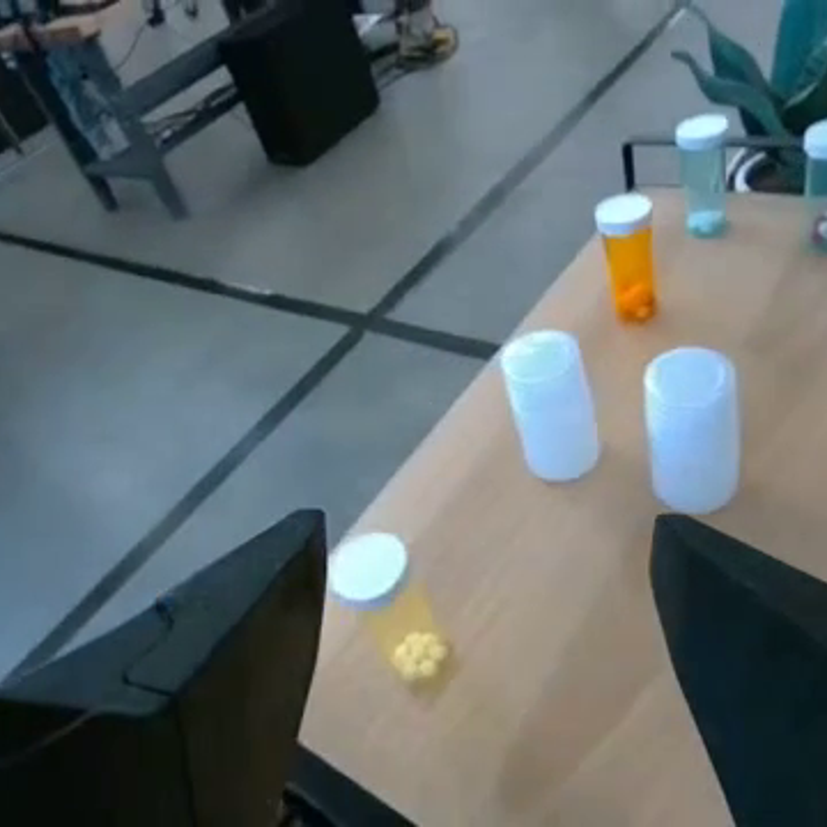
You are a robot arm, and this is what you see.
Do I correct left or right to get aligned with the yellow bottle at (384, 603)? Reply in plain English. Answer: Easy: left.
What distance is the orange bottle at (630, 256) from the camera at? Reply in plain English. Answer: The depth is 369 mm.
For the fingers to point straight at the orange bottle at (630, 256), how much horizontal and vertical travel is needed? Reply in plain English. Answer: Needs 85 mm to the right and 6 mm up to point at the orange bottle at (630, 256).
what depth is the yellow bottle at (384, 603) at
Reply in plain English. Answer: About 241 mm from the camera.
